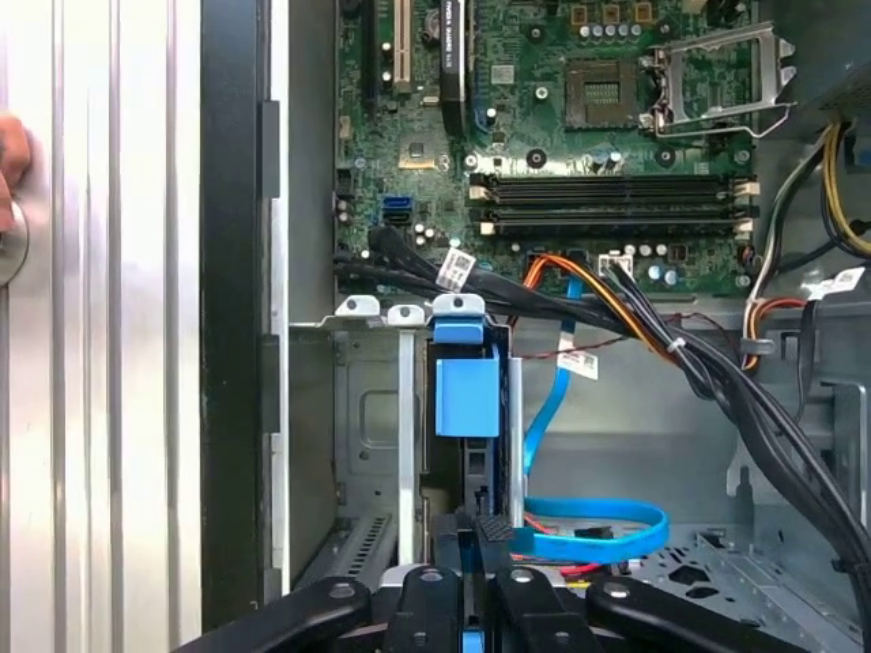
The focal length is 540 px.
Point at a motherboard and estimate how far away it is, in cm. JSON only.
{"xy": [497, 139], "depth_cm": 31.8}
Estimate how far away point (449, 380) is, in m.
0.180
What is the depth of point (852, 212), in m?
0.316
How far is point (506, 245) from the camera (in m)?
0.316
